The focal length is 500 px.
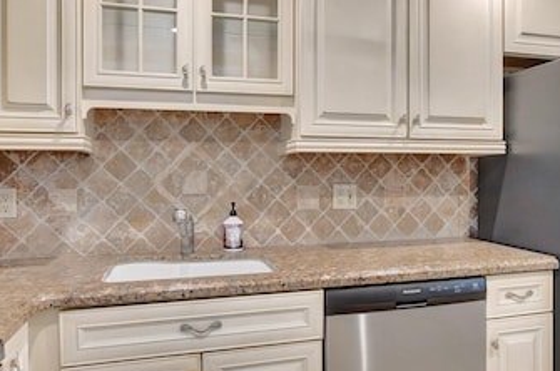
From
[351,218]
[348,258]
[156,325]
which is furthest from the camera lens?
[351,218]

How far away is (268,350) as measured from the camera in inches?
64.6

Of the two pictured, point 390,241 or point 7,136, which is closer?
point 7,136

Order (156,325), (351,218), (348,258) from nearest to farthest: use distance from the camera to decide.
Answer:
(156,325) < (348,258) < (351,218)

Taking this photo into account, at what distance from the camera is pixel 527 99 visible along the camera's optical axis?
79.3 inches

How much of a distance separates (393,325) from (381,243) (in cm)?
66

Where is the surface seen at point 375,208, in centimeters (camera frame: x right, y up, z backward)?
(46, -11, -235)

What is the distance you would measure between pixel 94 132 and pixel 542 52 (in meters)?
1.97

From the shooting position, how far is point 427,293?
1.72 meters

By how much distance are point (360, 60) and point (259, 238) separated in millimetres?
878

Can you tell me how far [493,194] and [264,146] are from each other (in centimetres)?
110

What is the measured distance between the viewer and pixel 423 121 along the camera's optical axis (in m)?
2.05

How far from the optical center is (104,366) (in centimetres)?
155

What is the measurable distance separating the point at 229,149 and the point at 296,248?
52 centimetres

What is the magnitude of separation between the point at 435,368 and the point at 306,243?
79 cm

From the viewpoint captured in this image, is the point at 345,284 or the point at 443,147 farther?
the point at 443,147

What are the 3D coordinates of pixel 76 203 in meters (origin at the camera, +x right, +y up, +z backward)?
(-0.79, -0.07, -2.11)

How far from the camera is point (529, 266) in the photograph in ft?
5.90

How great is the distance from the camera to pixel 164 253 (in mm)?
2153

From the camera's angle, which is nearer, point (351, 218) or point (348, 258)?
point (348, 258)

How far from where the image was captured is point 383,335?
66.8 inches

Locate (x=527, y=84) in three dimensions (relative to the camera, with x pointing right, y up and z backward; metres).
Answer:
(1.06, 0.43, -2.02)

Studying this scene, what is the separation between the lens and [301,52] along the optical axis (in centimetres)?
194
